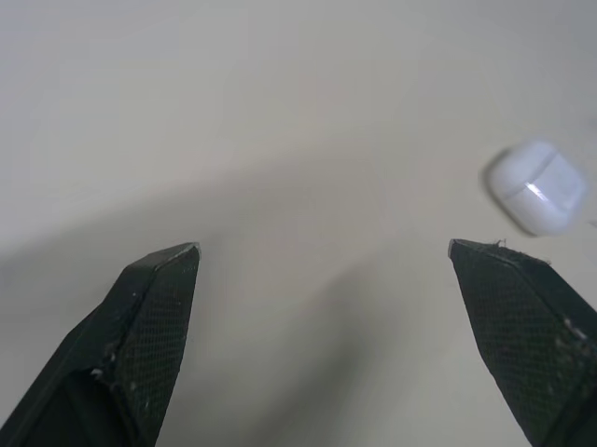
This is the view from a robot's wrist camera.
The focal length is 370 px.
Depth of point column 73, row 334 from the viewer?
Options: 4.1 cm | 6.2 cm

6.2 cm

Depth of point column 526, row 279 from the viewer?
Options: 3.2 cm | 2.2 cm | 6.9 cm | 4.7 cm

6.9 cm

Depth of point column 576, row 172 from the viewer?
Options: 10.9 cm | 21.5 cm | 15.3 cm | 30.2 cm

21.5 cm

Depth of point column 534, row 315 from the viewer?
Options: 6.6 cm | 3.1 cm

6.6 cm

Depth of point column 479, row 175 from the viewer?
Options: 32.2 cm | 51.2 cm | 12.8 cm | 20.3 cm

20.3 cm

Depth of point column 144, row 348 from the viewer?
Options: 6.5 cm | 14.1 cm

6.5 cm

